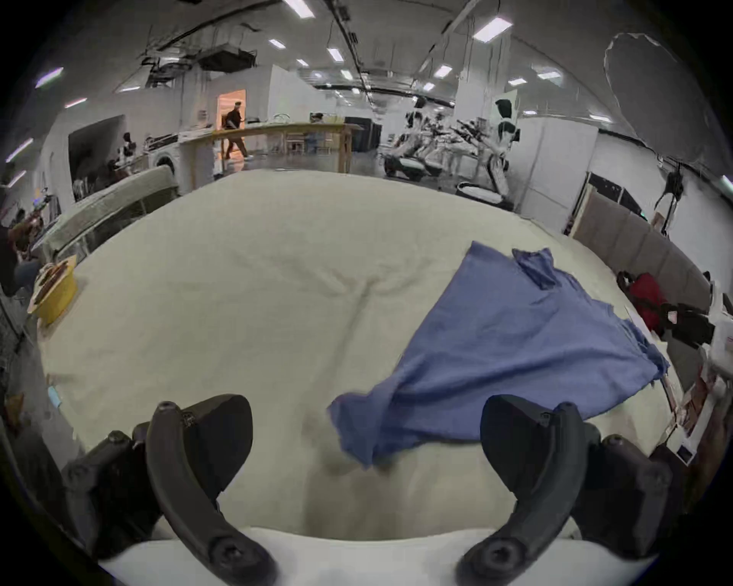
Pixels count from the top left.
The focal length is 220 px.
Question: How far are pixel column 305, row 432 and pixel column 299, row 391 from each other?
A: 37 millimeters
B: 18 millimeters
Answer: A

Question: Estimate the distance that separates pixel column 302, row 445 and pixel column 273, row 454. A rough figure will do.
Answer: 24 millimeters.

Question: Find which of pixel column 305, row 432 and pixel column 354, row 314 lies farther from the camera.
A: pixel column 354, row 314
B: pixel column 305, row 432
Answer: A

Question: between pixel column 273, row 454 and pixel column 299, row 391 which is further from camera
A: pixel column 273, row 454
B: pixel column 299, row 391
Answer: B

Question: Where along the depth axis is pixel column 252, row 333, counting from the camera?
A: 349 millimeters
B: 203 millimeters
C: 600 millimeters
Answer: B

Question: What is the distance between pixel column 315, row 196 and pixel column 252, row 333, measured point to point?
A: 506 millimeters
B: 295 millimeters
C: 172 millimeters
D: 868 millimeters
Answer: A

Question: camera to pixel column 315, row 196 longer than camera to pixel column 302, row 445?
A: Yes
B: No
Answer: A

